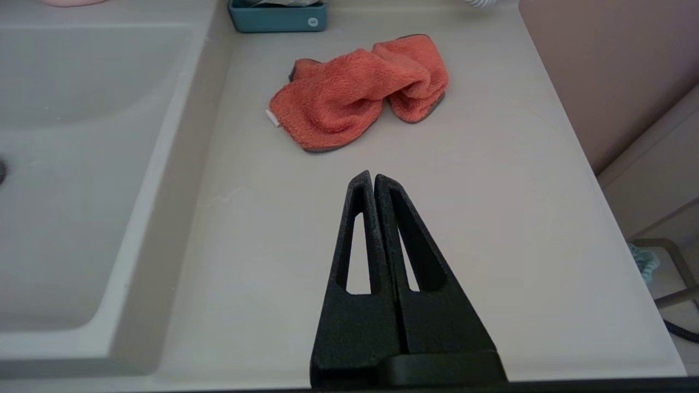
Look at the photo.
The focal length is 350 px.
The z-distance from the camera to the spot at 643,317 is 0.273 metres.
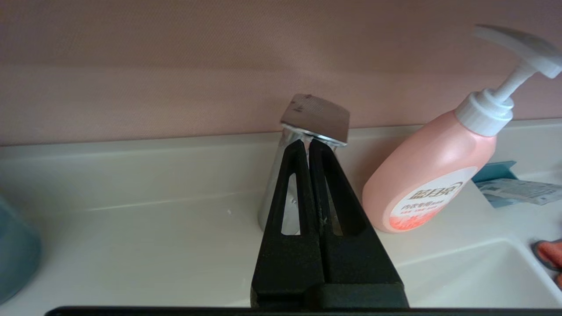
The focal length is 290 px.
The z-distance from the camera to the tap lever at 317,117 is 0.182 metres.
